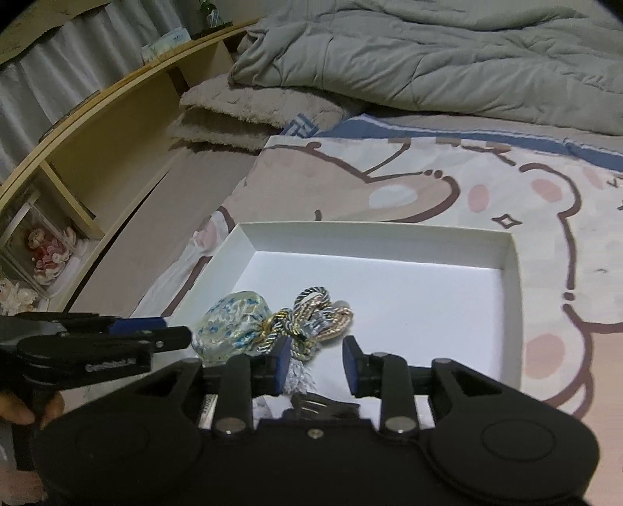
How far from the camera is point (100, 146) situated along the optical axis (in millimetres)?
648

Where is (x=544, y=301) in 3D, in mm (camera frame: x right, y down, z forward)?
(212, 29, 210)

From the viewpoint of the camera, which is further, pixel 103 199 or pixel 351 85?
pixel 103 199

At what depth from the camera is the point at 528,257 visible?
243mm

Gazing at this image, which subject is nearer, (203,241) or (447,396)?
(447,396)

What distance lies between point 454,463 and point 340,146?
470mm

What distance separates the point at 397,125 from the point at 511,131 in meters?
0.216

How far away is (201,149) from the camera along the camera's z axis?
0.696 meters

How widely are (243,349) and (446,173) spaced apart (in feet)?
1.082

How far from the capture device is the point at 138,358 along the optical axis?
0.479ft

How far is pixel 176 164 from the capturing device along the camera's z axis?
678 millimetres

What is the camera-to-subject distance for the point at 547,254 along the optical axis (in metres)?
0.235

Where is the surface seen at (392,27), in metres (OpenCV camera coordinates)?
(0.185, -0.607, 0.516)

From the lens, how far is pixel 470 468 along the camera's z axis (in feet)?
0.127

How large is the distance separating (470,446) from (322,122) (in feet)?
1.987

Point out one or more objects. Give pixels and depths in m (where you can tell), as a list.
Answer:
- wooden shelf (78, 164)
- pale floral cloth pouch (230, 323): 0.268 m
- dark hair clip (319, 403): 0.198 m
- white open box (374, 241): 0.293 m

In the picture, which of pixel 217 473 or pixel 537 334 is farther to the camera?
pixel 537 334

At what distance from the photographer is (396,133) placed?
1.440ft
